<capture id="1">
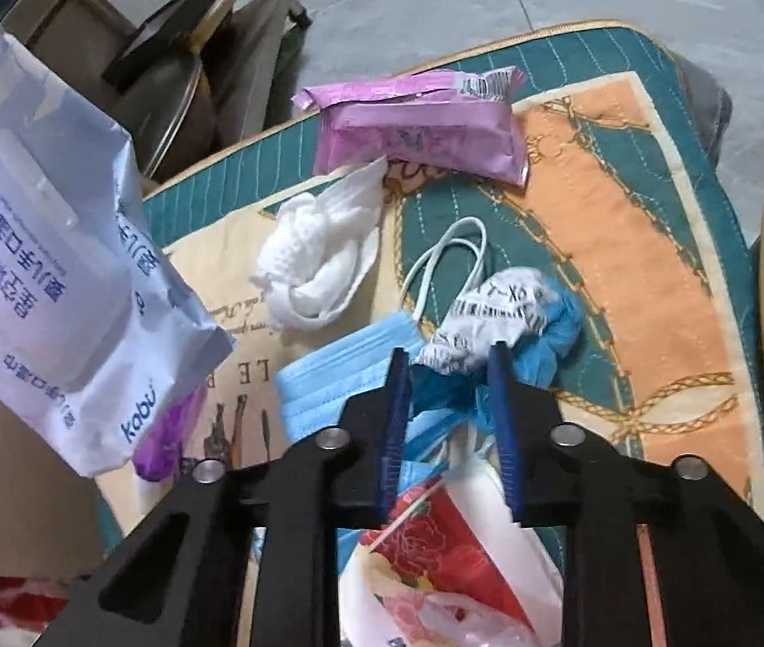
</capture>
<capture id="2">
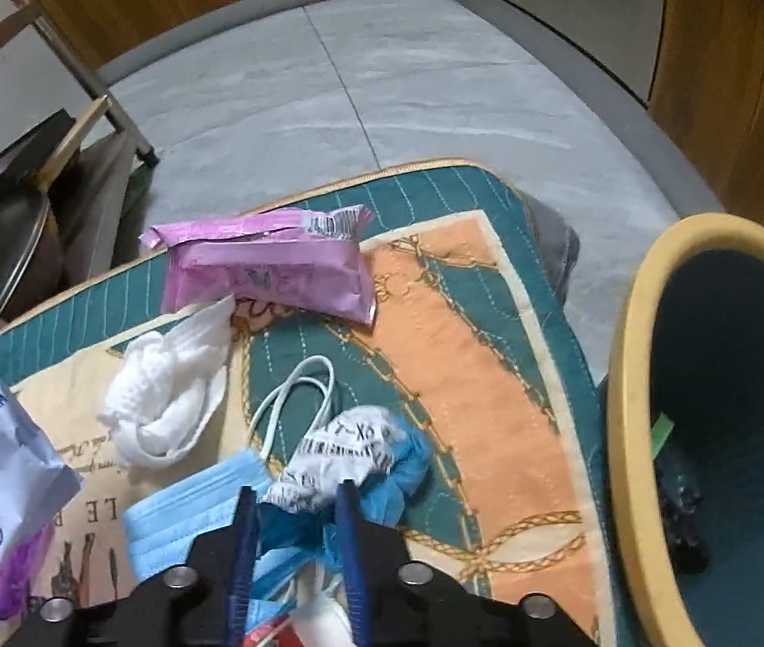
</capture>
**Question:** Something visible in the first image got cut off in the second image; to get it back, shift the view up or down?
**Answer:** Down.

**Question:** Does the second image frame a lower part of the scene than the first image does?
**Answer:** No.

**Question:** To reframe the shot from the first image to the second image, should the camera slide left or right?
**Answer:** Right.

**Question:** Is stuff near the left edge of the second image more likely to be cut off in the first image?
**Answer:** No.

